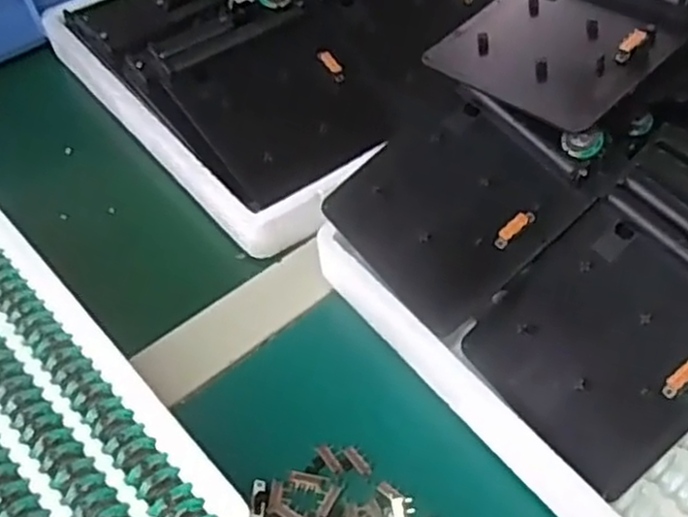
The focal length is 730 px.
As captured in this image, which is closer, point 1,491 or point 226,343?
point 1,491

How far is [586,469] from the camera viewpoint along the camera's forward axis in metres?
0.309

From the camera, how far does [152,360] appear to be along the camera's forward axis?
398mm

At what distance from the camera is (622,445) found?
1.000 feet

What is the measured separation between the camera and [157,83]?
47.3cm

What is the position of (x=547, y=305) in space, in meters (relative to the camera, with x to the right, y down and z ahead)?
(0.101, 0.023, 0.347)

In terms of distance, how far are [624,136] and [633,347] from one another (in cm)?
13.0

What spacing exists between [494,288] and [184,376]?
0.168 metres

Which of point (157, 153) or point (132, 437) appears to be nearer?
point (132, 437)

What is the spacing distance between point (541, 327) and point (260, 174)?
0.196 metres

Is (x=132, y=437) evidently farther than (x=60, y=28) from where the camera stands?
No

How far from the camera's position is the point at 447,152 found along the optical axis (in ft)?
1.292

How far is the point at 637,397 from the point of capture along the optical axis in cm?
30.8

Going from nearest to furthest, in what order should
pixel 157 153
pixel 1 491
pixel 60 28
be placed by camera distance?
pixel 1 491 → pixel 157 153 → pixel 60 28

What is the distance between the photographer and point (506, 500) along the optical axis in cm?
33.1

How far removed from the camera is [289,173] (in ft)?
1.483

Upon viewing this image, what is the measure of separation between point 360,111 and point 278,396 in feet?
0.641

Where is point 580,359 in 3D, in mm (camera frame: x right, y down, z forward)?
(114, 48, 330)

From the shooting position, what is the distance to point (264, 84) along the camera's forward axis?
473 mm

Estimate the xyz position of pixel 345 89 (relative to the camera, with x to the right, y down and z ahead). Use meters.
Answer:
(0.004, -0.107, 0.481)

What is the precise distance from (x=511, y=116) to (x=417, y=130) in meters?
0.055

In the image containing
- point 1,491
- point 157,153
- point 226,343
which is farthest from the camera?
point 157,153

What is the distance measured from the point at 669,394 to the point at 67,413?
27.5cm
